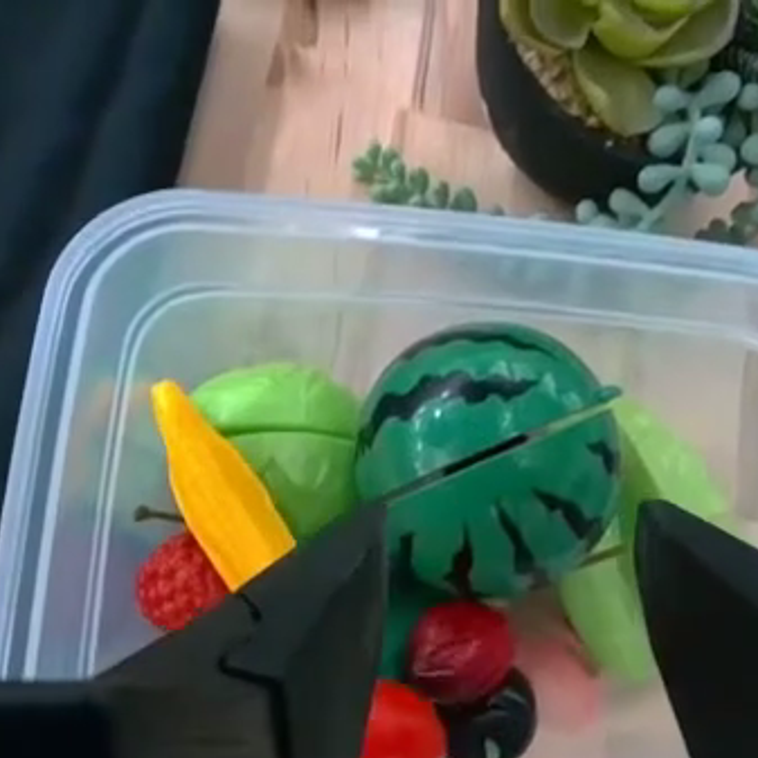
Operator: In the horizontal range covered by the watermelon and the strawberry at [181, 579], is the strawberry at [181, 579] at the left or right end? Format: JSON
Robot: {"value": "left"}
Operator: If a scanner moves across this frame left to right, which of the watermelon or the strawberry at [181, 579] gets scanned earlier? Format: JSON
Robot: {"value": "the strawberry"}
